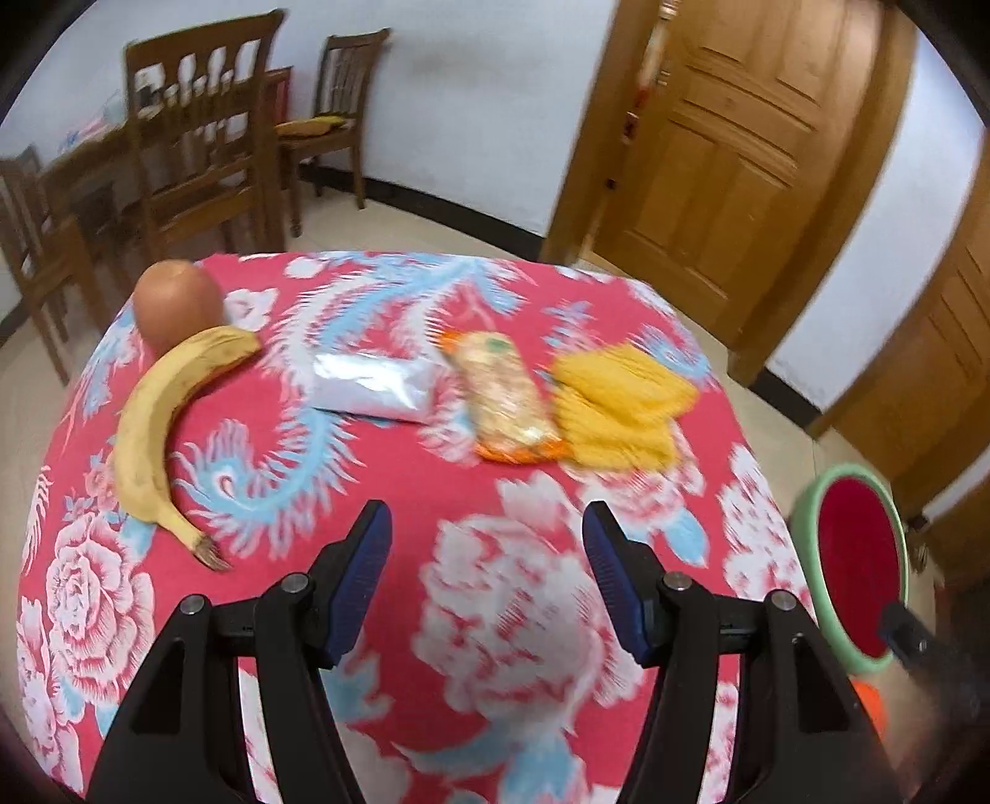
The yellow cloth at pixel (617, 400), when compared with the banana at pixel (211, 353) in the photo, sits on the right.
The white wrapper at pixel (348, 383) sits, compared with the yellow cloth at pixel (617, 400), to the left in the photo.
If the robot picked up the banana at pixel (211, 353), it would carry it to the snack packet at pixel (513, 425) by moving it to the right in the frame.
